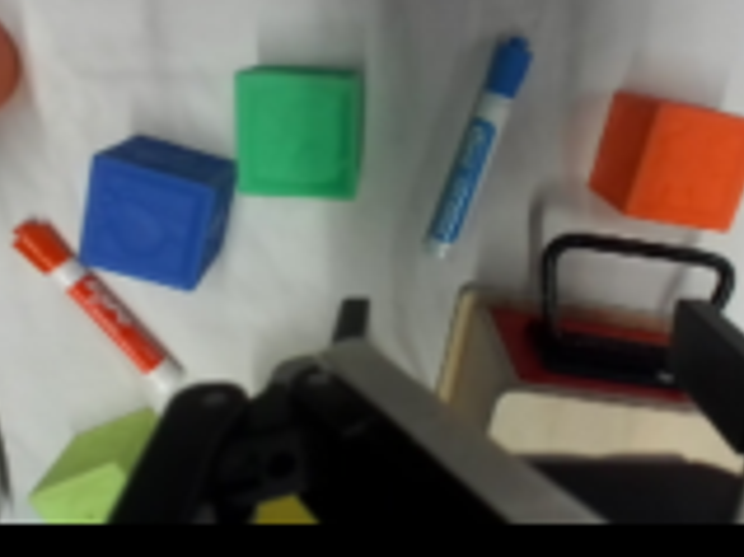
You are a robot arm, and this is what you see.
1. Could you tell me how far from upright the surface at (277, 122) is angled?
87 degrees
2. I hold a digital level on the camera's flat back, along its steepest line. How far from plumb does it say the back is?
67 degrees
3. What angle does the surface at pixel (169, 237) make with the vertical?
88 degrees
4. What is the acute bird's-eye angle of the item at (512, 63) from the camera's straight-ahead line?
15 degrees
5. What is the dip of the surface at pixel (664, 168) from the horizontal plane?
1 degree
